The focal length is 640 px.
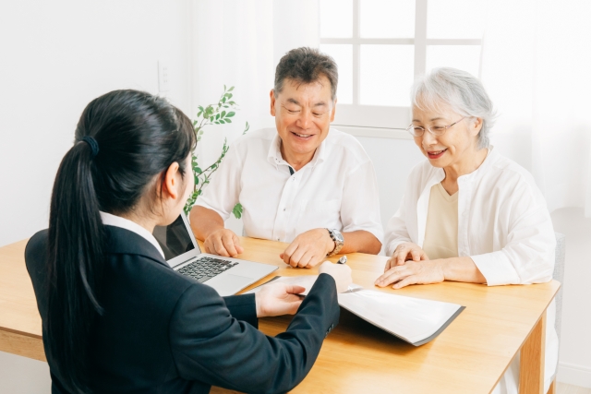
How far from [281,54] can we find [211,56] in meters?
0.40

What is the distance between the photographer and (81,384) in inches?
39.6

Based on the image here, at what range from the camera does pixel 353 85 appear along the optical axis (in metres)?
3.19

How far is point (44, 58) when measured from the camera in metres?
2.54

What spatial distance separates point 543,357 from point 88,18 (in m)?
2.23

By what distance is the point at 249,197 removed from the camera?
222 cm

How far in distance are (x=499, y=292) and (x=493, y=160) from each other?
0.47 m

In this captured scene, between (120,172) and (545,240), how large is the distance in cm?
114

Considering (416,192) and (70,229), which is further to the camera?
(416,192)

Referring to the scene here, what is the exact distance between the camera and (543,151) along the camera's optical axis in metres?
2.47

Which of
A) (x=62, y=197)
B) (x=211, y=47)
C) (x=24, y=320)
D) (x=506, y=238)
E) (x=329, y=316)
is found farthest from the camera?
(x=211, y=47)

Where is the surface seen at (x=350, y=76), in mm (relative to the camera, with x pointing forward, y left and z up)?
(3209, -276, 607)

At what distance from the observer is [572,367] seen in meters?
2.73

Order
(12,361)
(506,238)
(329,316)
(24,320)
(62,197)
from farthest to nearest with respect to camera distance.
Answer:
(12,361), (506,238), (24,320), (329,316), (62,197)

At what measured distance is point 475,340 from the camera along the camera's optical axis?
1284 millimetres

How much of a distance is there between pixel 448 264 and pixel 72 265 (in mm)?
984

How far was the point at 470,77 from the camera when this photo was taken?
183 cm

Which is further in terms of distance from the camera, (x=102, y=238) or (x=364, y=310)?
(x=364, y=310)

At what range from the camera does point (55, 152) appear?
2.62 meters

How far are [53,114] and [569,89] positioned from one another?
2.03 metres

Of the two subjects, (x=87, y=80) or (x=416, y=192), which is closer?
(x=416, y=192)

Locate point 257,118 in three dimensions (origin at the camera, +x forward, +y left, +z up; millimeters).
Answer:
(3199, 192, 393)

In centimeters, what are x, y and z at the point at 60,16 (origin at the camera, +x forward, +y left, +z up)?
(260, 95, 73)
